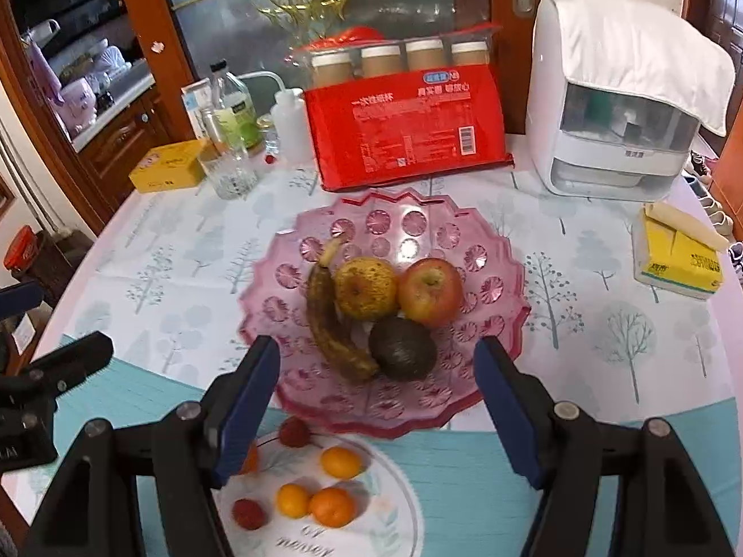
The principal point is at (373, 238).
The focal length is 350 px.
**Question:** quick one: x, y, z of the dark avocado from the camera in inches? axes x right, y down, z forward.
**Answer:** (0.9, 3.4, 11.3)

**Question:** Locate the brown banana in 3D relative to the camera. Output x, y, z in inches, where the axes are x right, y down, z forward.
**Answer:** (-1.6, 3.2, 12.6)

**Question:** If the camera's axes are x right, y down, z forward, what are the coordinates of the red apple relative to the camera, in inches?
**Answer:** (1.9, 1.6, 12.3)

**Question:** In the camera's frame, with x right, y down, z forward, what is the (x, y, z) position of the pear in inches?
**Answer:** (-0.3, 1.5, 13.3)

